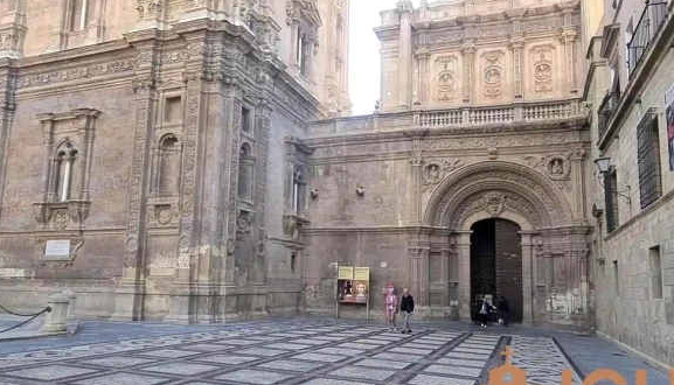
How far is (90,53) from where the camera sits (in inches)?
789

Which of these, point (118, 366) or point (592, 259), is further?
point (592, 259)

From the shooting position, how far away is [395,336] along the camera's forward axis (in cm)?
1452

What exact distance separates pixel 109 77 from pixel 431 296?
14131mm

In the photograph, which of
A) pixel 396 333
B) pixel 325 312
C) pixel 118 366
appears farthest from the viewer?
pixel 325 312

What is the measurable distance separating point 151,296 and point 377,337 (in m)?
7.59

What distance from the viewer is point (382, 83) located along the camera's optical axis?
25734 millimetres

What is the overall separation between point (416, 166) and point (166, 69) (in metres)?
9.64

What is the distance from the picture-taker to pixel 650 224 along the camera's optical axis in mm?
9906

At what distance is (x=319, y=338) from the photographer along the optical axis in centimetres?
1314

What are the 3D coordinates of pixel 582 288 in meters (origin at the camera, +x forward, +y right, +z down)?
(18.57, 8.27, 3.25)

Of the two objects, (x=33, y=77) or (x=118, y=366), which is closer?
(x=118, y=366)

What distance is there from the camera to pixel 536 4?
2454 cm

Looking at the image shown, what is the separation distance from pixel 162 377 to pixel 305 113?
17.7 m

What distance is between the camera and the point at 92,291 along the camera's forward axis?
1832 cm

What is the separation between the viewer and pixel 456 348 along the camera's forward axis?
12.1 meters

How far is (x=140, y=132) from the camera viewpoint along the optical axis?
1842 cm

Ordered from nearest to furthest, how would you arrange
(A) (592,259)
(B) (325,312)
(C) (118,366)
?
(C) (118,366) → (A) (592,259) → (B) (325,312)

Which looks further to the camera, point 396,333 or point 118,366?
point 396,333

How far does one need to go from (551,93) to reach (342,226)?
423 inches

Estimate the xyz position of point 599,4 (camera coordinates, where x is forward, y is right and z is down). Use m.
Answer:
(22.88, 10.92, -7.83)

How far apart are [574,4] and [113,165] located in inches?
777

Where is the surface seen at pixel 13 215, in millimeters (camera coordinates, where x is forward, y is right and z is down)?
(20650, -11956, 842)
